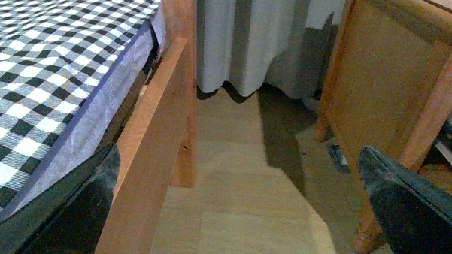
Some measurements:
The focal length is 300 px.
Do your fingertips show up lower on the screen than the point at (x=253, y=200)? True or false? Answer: False.
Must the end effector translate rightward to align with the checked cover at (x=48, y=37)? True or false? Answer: False.
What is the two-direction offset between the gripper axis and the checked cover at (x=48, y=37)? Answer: Left: 6.2 inches, down: 1.0 inches.
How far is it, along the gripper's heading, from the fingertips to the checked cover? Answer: Roughly 7.3 inches.
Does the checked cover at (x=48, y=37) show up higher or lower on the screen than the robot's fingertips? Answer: Higher.
